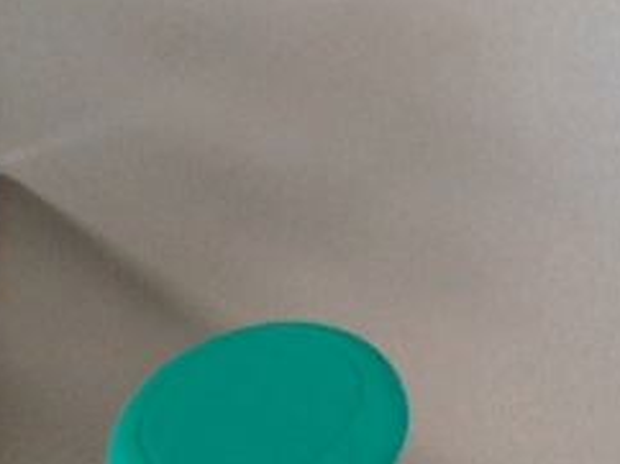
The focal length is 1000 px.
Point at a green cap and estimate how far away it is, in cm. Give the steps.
Position in the image: (262, 434)
Endpoints: (112, 443), (406, 431)
Apparent size = √((406 - 112)² + (443 - 431)²) = 294 px
Physical size ≈ 3.7 cm
Distance = focal length · physical size / apparent size = 1000 · 3.7 / 294 = 12.6 cm
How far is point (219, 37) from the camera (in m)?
0.39
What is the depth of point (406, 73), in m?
0.38
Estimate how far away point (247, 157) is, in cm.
39.5
